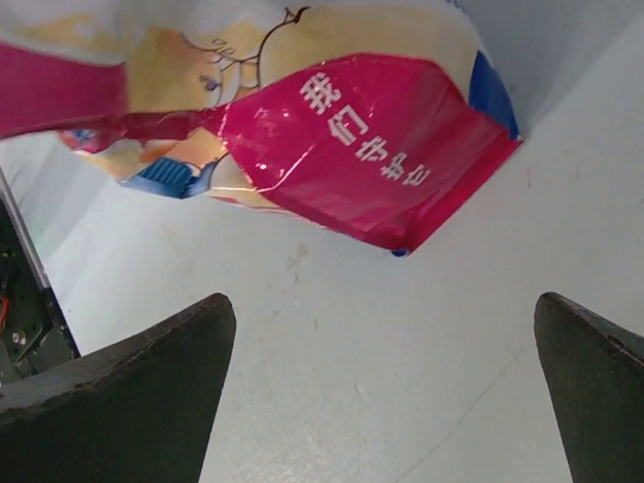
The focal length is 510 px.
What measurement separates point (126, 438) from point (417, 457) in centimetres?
27.9

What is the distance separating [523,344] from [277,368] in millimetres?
188

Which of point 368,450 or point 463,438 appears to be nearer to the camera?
point 463,438

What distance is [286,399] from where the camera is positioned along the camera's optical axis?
39.4 cm

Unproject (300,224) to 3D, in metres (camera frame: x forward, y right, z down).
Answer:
(0.396, -0.015, -0.013)

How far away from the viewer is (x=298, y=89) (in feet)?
0.644

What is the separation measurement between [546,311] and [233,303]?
1.068ft

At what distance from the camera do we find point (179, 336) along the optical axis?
0.380 feet

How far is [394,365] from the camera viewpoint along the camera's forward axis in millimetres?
346

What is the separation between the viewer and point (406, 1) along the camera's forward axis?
0.205 metres

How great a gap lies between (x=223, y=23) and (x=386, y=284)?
21.7cm

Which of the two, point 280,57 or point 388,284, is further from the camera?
point 388,284

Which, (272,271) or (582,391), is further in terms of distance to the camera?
(272,271)

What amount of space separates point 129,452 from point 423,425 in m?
0.270

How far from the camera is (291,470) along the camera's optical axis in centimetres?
38.7

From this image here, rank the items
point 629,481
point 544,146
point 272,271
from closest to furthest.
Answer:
point 629,481 → point 544,146 → point 272,271

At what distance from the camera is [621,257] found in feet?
0.889

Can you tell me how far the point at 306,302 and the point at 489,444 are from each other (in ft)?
0.532

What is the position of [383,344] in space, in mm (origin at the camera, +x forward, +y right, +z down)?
(351, 43, 71)

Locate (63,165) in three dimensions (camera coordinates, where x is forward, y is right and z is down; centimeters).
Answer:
(57.4, -27.0, -8.0)

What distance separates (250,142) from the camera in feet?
0.693

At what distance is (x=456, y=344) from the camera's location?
322mm

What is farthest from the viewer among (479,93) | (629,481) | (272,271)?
(272,271)
